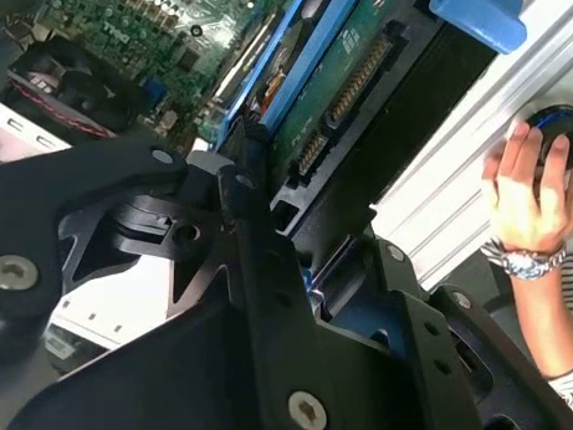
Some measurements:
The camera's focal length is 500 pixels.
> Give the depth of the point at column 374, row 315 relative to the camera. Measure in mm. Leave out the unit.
111
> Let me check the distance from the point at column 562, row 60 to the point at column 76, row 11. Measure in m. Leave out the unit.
0.466
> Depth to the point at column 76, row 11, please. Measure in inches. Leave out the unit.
17.3
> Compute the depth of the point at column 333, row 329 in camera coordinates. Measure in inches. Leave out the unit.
3.6
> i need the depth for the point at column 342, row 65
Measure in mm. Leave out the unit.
123
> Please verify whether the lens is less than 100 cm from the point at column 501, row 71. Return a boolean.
True
